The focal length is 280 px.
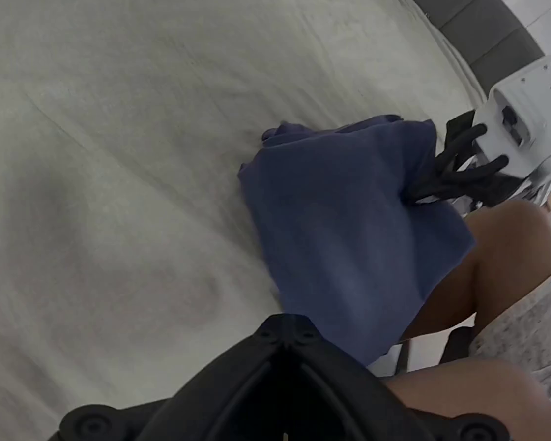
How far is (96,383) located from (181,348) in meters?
0.050

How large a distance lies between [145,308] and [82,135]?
107 mm

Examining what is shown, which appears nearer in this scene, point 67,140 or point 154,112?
point 67,140

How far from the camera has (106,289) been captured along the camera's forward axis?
0.404 ft

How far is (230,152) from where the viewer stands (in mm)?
183

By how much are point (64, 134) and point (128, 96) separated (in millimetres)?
51

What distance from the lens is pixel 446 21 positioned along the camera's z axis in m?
0.651

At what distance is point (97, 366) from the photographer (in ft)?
0.357

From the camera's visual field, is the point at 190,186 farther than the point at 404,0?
No

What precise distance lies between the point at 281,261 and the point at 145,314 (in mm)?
86

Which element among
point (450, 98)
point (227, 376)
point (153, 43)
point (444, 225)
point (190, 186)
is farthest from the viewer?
point (450, 98)

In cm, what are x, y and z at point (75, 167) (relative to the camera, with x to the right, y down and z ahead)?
(-11.5, -2.8, 13.2)

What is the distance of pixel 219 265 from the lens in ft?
0.508

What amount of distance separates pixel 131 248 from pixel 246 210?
74 mm

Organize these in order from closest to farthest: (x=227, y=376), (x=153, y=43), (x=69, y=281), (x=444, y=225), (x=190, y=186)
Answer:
(x=227, y=376) < (x=69, y=281) < (x=190, y=186) < (x=153, y=43) < (x=444, y=225)

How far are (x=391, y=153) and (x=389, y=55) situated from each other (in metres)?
0.354

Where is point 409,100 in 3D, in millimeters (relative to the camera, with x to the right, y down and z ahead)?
(217, -195, 391)

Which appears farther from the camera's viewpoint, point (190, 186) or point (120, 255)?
point (190, 186)

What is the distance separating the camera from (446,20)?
25.53 inches

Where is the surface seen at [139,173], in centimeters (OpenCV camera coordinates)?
(-8.0, -2.6, 15.0)

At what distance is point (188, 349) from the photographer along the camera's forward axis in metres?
0.135

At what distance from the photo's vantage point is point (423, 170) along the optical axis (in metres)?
0.223

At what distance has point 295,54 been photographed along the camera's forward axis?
271 millimetres
